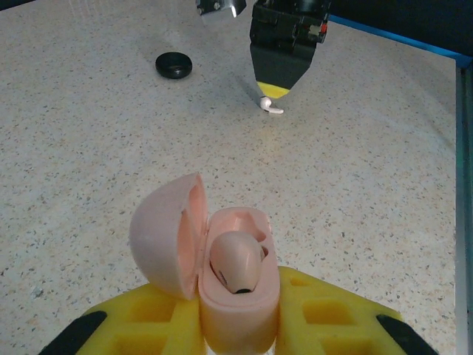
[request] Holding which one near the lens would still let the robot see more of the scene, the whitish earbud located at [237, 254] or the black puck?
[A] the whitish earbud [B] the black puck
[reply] [A]
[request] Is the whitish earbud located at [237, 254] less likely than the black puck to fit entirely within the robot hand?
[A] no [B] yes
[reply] [A]
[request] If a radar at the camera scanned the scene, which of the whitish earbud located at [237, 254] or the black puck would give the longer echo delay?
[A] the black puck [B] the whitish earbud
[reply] [A]
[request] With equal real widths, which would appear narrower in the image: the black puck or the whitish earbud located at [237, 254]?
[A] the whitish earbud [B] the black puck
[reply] [B]
